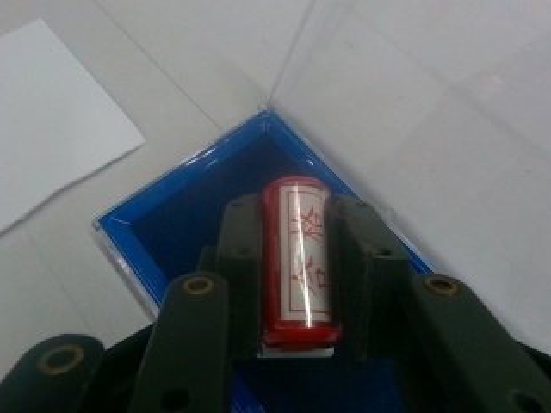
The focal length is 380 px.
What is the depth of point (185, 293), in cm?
6.7
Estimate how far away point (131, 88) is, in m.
0.18
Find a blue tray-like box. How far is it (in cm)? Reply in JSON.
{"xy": [157, 229], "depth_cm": 13.8}
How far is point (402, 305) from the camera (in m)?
0.07
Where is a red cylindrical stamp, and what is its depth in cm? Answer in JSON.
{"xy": [302, 331], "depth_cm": 8.1}
